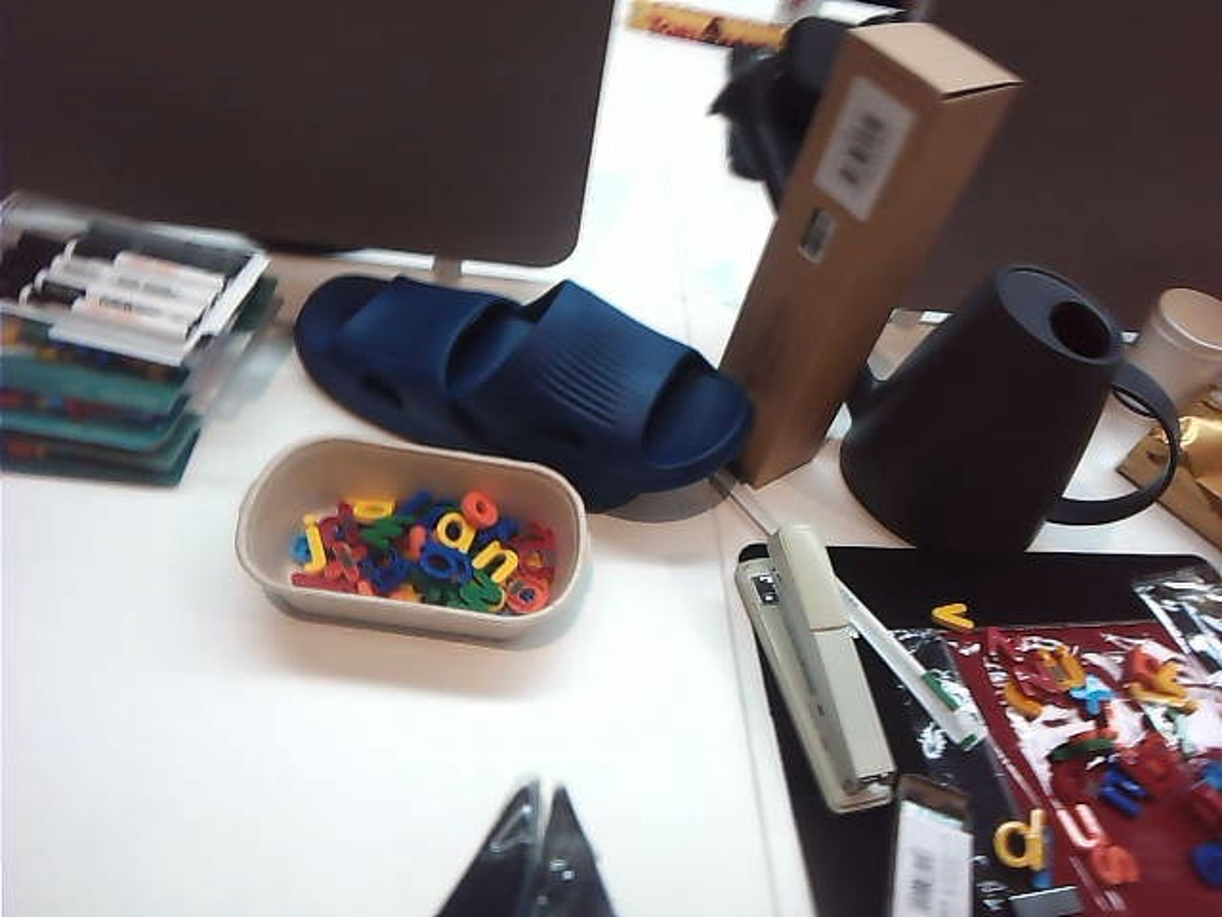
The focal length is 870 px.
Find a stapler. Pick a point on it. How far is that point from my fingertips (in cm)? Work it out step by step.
Where the fingertips would meet: at (540, 794), depth: about 9.6 cm
Stapler: at (787, 583), depth: about 51.0 cm
Forward = object depth - fingertip depth = 51.0 - 9.6 = 41.4 cm
Right of the fingertips: about 10.6 cm
Down from the fingertips: about 3.8 cm
Straight-line distance = sqrt(forward^2 + right^2 + down^2) = sqrt(41.4^2 + 10.6^2 + 3.8^2) = 42.9 cm
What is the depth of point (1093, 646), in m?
0.567
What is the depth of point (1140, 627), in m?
0.585
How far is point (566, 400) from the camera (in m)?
0.526
